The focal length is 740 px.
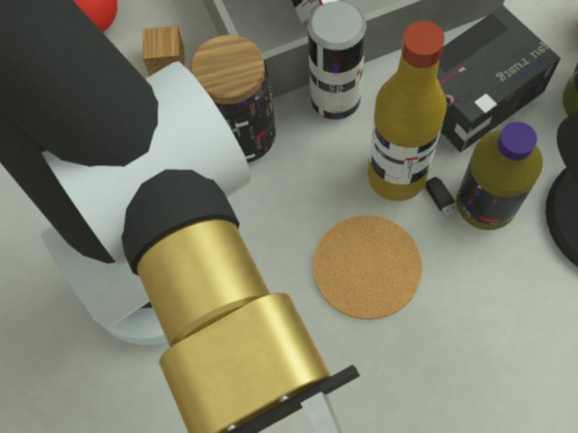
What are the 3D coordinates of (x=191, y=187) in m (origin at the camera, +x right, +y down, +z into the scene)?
(-0.061, -0.018, 0.465)

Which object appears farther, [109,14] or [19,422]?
[109,14]

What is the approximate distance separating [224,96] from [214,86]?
0.014 metres

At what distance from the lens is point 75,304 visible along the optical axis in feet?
2.361

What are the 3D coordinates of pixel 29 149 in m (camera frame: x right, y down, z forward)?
(-0.161, -0.042, 0.464)

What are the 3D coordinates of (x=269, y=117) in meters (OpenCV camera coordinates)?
(-0.019, -0.096, 0.720)

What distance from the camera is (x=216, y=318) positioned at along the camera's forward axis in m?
0.435

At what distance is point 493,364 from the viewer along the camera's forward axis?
67.8 centimetres

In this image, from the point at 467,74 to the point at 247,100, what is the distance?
8.74 inches

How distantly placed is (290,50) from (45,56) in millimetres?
363

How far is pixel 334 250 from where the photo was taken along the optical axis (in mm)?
723

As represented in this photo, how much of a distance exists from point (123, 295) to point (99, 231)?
0.143m

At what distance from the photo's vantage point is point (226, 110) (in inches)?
26.16

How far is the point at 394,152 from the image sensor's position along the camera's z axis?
65.1 cm

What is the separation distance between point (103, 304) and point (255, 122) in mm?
223

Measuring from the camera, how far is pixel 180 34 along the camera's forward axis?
2.637ft

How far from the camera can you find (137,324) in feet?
2.207

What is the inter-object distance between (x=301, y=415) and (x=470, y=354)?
16.6 cm

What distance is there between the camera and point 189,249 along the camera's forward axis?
44.5 centimetres
